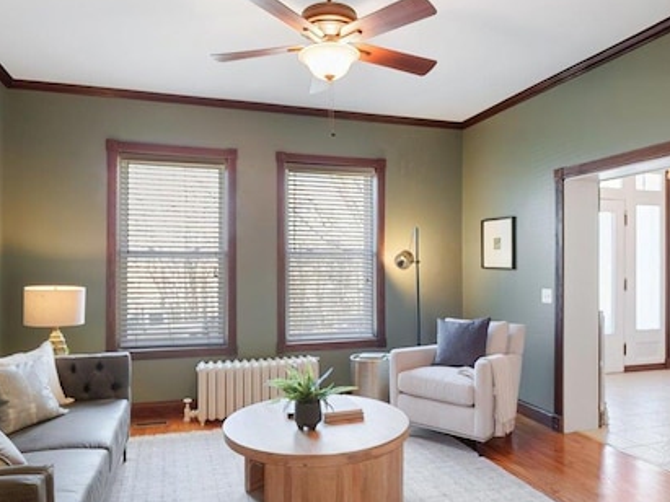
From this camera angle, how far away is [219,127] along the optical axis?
4.94m

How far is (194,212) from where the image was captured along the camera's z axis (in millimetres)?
4879

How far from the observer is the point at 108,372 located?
3.49 metres

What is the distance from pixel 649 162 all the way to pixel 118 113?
4.23m

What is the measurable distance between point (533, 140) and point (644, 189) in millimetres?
3174

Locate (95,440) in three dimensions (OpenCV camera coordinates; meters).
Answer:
(-1.22, 0.97, 2.61)

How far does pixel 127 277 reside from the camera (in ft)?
15.4

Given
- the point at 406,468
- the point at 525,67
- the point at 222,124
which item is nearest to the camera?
the point at 406,468

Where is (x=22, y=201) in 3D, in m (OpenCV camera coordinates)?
(-2.63, -0.41, 4.43)

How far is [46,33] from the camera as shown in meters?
3.58

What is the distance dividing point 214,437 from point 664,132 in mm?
3875

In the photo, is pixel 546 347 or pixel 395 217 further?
pixel 395 217

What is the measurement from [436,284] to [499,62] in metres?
2.35

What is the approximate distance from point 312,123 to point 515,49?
2084 mm

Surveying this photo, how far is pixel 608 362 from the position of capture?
6.57 metres

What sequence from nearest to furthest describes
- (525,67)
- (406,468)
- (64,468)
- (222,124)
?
(64,468) → (406,468) → (525,67) → (222,124)

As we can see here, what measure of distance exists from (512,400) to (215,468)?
218cm

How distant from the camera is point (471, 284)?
551 cm

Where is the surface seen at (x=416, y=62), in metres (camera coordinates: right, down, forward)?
(0.46, -1.05, 2.99)

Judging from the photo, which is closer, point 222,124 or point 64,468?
point 64,468

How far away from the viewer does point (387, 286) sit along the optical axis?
17.7 feet

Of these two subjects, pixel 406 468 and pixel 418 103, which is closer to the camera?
pixel 406 468

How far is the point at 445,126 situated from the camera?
5.67 metres
